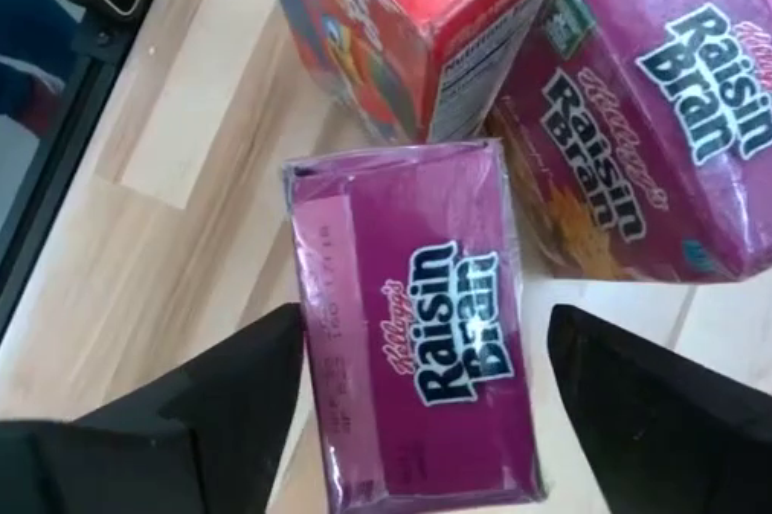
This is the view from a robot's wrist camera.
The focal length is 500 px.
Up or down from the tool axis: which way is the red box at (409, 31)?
up

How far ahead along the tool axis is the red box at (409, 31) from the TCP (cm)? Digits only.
1.0

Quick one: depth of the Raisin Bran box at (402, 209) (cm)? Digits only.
9.6

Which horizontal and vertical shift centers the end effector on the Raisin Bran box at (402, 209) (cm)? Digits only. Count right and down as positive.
(-0.6, -2.8)

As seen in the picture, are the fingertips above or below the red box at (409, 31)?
below

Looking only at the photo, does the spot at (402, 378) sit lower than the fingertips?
yes

